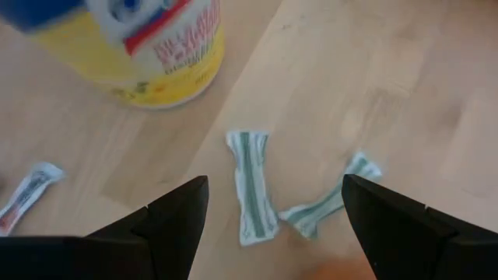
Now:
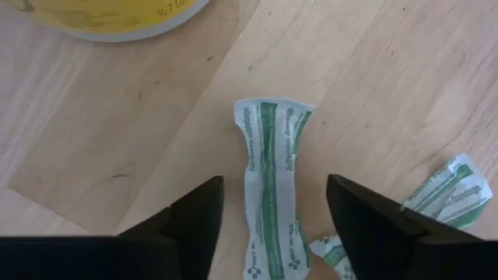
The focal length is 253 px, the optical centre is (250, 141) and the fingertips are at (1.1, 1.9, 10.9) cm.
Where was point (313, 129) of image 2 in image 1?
[273, 143]
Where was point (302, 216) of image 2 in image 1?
[271, 195]
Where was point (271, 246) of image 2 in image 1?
[255, 216]
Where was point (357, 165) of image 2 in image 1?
[301, 161]
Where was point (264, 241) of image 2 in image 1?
[250, 214]
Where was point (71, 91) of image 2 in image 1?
[137, 136]
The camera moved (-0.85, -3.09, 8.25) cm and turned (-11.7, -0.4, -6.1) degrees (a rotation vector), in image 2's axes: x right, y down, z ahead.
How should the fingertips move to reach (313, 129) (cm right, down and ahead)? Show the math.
Same point in image 1: (273, 143)
Lens distortion: small
Without the rotation = (273, 143) rotated by (11.7, 0.4, 6.1) degrees = (278, 93)
Parallax in y = 93 - 129 = -36 px
Pixels from centre = 93 - 141 = -48 px
Depth = (focal length × move down - pixels from centre × move ahead) / parallax = (253 × (-3.09) - (-48) × 8.25) / (-36) = (-781.77 - (-396)) / (-36) = -385.77 / (-36) = 10.7 cm
Right of the camera = (x - centre x) × depth / focal length = (313 - 250) × 10.7 / 253 = 2.7 cm
Down from the camera = (y - centre y) × depth / focal length = (129 - 141) × 10.7 / 253 = -0.5 cm
Offset = (right, down, depth) - fingertips = (2.7, -0.5, 10.7) - (1.1, 1.9, 10.9) = (1.6, -2.4, -0.2) cm
Between the fingers? no
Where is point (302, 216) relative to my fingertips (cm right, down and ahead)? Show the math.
Same point in image 1: (271, 195)
Lens distortion: small
Without the rotation = (271, 195) rotated by (11.7, 0.4, 6.1) degrees = (269, 145)
Parallax in y = 145 - 216 = -71 px
Pixels from centre = 145 - 141 = 4 px
Depth = (focal length × move down - pixels from centre × move ahead) / parallax = (253 × (-3.09) - 4 × 8.25) / (-71) = (-781.77 - 33) / (-71) = -814.77 / (-71) = 11.5 cm
Right of the camera = (x - centre x) × depth / focal length = (302 - 250) × 11.5 / 253 = 2.4 cm
Down from the camera = (y - centre y) × depth / focal length = (216 - 141) × 11.5 / 253 = 3.4 cm
Offset = (right, down, depth) - fingertips = (2.4, 3.4, 11.5) - (1.1, 1.9, 10.9) = (1.3, 1.5, 0.6) cm
Between the fingers? maybe
